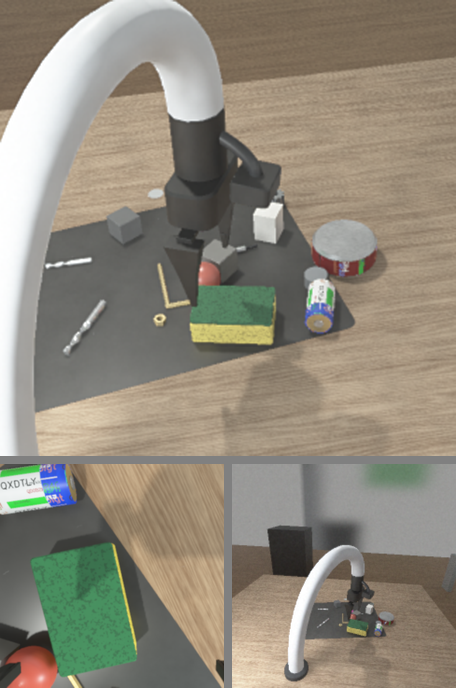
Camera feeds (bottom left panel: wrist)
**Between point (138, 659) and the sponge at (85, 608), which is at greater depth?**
point (138, 659)

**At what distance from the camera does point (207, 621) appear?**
roughly 23.2 cm

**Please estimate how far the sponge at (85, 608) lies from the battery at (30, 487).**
roughly 10.1 cm

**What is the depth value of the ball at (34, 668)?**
roughly 20.8 cm

